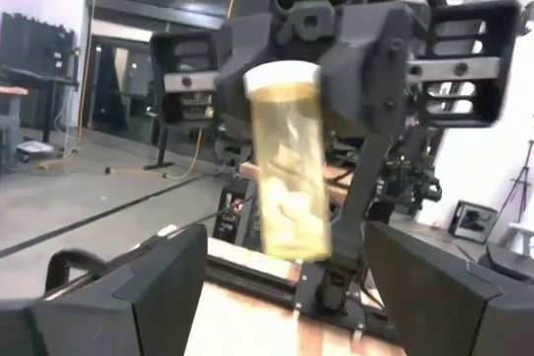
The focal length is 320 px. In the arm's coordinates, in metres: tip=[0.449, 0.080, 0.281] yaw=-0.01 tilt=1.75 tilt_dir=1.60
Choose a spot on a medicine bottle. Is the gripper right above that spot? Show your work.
Medicine bottle: pixel (289, 159)
Spot straight below the gripper: (284, 236)
Error right in the picture ≈ -0.005 m
Error up in the picture ≈ -0.002 m
Picture right, in the arm's axes = (cos(yaw), sin(yaw)) = (cos(-0.01), sin(-0.01)) = (1.000, -0.010)
Picture up, in the arm's axes = (-sin(yaw), cos(yaw)) = (0.010, 1.000)
Move = error right · picture right + error up · picture up = -0.005 · (1.000, -0.010) + (-0.002) · (0.010, 1.000) = (-0.005, -0.002) m
New position = tip + move = (0.449, 0.080) + (-0.005, -0.002) = (0.444, 0.078) m
Distance to move = √((-0.005)² + (-0.002)²) = 0.005 m
Lined up (within 0.02 m)? 0.005 < 0.02, so yes
